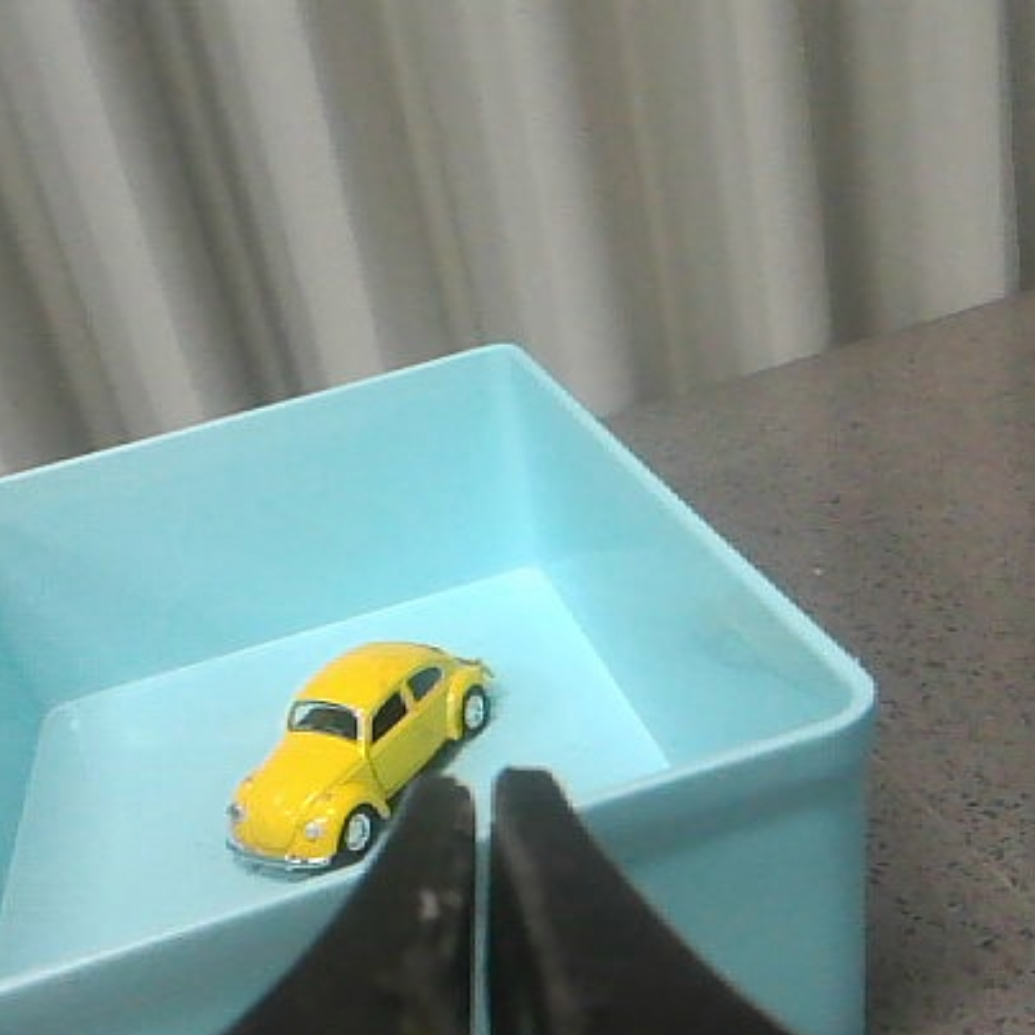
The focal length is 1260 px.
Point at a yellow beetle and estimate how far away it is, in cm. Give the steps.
Location: (386, 704)
Edge pixels: (250, 859), (443, 653)
Span in the image = sqrt((443 - 250)**2 + (859 - 653)**2) = 282 px
Physical span ~ 9.4 cm
Distance = focal length * physical span / span in the image = 1260 * 9.4 / 282 = 42.0 cm
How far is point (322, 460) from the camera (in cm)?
51.9
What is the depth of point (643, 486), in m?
0.364
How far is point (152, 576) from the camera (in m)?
0.524
